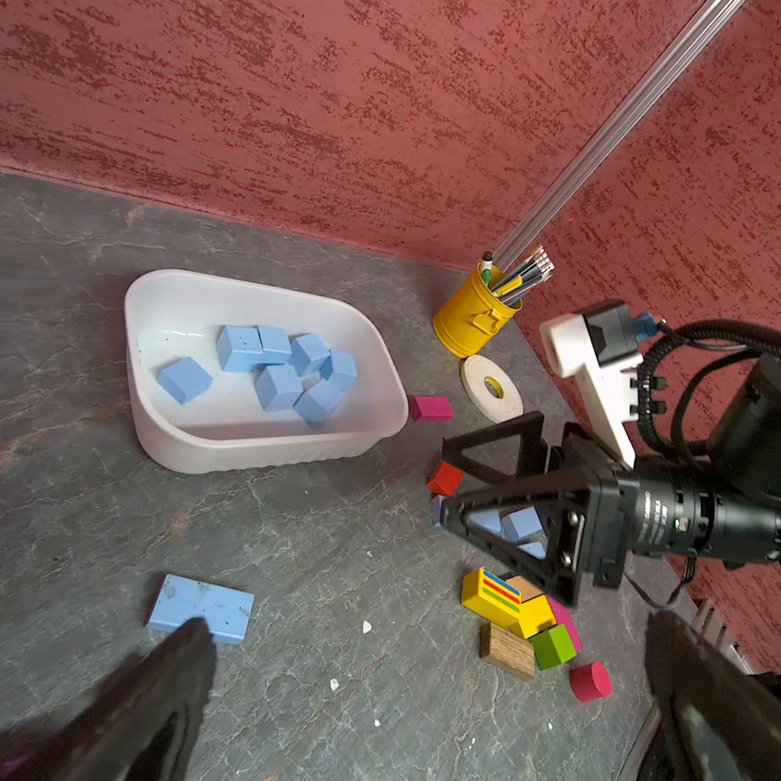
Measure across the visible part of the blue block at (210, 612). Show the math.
Physical span ≈ 5.9 cm
Edges: (157, 600), (247, 622)
Apparent span = √((247 − 157)² + (622 − 600)²) = 93 px
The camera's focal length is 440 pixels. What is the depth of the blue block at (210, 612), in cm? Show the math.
Depth = focal length × physical span / apparent span = 440 × 5.9 / 93 = 27.9 cm
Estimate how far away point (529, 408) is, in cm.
76.0
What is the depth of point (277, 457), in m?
0.374
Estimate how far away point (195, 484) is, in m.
0.350
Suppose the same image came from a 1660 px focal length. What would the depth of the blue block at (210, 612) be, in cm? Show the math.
Depth = focal length × physical span / apparent span = 1660 × 5.9 / 93 = 105.3 cm
